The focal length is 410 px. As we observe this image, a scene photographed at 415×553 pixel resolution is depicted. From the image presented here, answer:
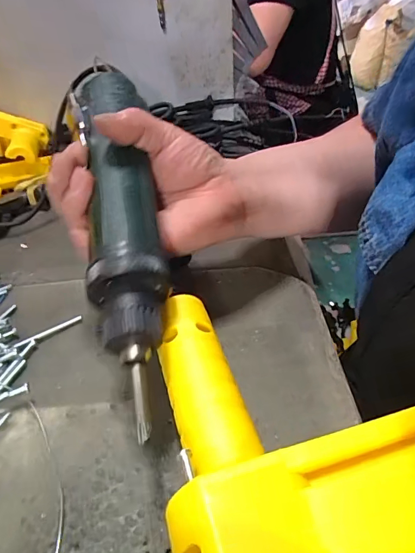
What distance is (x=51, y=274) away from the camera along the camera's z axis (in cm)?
34.7

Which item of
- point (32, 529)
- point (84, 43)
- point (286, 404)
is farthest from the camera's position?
point (84, 43)

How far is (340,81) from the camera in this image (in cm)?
115.2

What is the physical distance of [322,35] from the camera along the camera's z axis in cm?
138.6

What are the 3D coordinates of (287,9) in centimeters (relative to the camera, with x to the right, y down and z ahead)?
(19.2, -63.5, 95.3)

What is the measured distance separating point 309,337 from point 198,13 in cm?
49.0

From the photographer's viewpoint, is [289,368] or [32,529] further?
[289,368]

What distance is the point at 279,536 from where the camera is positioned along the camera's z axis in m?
0.132

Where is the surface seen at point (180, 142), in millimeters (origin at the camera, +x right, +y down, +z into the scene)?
(-17, -86, 259)

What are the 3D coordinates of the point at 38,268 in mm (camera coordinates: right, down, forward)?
(-146, -8, 357)

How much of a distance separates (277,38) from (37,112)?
0.587 meters

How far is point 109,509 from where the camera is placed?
7.30 inches

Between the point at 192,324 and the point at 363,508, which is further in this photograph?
the point at 192,324

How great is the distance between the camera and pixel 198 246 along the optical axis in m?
0.263

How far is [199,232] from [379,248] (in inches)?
4.27

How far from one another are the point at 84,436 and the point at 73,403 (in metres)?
0.026

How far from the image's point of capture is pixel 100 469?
20.0cm

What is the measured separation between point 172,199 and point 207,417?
148mm

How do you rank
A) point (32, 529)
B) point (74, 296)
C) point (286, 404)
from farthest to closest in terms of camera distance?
point (74, 296) > point (286, 404) > point (32, 529)

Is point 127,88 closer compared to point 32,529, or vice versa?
point 32,529

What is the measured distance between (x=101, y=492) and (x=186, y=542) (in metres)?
0.068

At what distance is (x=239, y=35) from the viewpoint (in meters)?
0.565

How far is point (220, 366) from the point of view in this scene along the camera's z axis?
0.637ft
